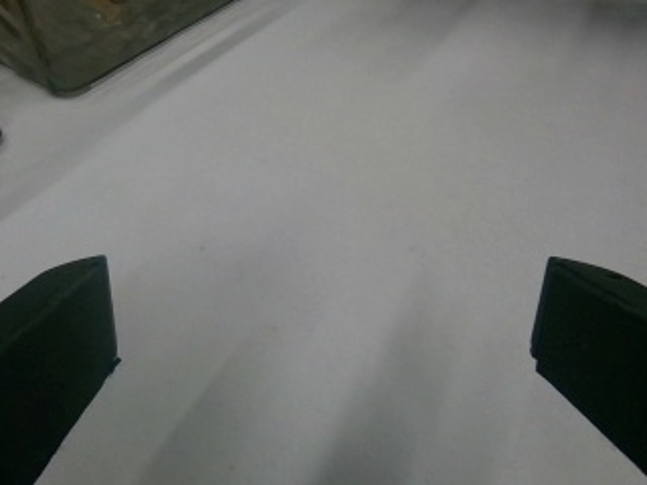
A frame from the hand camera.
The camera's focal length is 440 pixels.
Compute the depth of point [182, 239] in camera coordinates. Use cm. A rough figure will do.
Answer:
16 cm
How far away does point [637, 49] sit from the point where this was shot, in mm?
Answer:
300 mm
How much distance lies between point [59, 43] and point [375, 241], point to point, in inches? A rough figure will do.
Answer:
6 in
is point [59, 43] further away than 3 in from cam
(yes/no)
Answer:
Yes
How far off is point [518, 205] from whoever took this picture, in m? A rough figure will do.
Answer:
0.19 m
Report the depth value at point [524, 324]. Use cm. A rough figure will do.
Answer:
16 cm
